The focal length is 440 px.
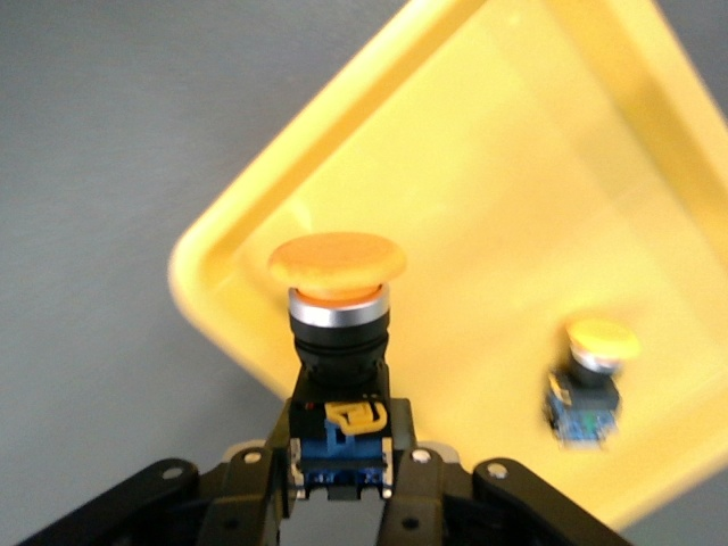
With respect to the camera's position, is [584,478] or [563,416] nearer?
[563,416]

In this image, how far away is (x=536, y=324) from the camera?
10.76 inches

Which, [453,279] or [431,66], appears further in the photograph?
[453,279]

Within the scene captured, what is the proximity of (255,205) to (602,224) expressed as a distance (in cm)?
19.4

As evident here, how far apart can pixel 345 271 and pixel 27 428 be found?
0.31m

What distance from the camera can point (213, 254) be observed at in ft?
0.77

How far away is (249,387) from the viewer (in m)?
0.29

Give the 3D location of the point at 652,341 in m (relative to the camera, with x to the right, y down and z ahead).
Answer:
(0.183, 0.043, 0.280)

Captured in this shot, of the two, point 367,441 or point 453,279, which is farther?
point 453,279

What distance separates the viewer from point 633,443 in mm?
307

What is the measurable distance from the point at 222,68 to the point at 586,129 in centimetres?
19.3

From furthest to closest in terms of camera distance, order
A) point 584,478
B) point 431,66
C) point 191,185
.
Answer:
point 584,478, point 191,185, point 431,66

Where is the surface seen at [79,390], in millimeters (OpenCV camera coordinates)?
(-189, 76, 286)

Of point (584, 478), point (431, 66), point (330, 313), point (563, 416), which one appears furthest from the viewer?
point (584, 478)

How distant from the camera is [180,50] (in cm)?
21.9

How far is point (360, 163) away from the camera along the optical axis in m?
0.24

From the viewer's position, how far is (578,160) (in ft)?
0.79

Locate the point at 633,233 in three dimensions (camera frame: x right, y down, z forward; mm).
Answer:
(155, -24, 254)

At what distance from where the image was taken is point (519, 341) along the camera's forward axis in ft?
0.91

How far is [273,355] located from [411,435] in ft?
0.43

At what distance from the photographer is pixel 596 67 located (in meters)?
0.22

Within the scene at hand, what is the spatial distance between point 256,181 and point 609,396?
23.4 centimetres

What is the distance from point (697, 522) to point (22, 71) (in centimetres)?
53.2
